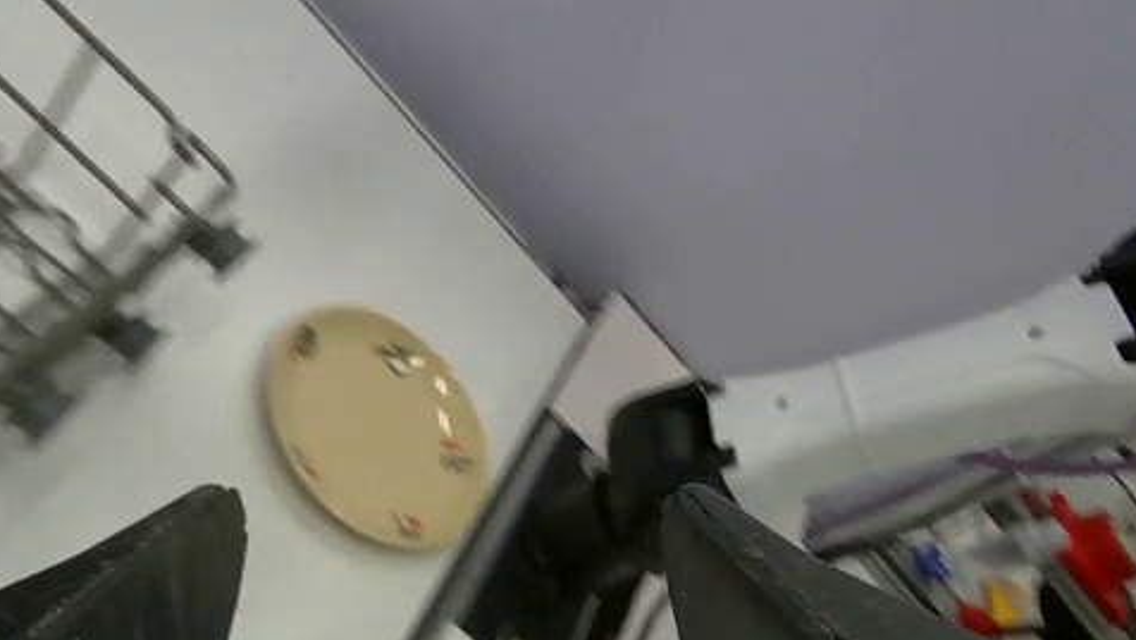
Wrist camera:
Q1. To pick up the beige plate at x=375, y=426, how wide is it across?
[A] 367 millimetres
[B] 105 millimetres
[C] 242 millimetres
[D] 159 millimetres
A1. [D]

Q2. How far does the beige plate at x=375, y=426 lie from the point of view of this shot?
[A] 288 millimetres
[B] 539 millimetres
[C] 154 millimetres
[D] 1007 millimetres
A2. [B]

